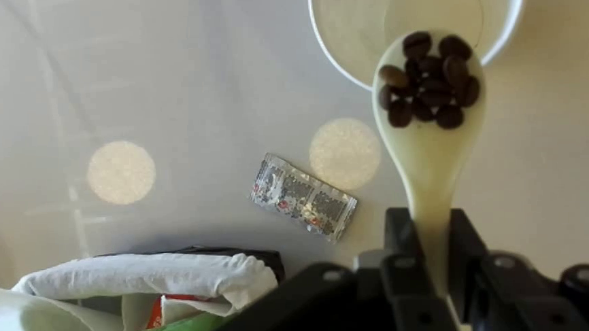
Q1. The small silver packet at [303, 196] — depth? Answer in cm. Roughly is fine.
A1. 35 cm

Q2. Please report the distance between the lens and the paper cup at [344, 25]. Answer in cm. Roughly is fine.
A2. 24 cm

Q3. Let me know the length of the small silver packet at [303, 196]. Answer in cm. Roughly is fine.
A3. 8 cm

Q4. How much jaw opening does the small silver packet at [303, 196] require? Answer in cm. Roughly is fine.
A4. 3 cm

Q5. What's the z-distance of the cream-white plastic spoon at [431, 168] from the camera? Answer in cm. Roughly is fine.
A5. 16 cm

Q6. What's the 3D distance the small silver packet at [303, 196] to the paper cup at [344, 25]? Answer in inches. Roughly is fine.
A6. 6 in

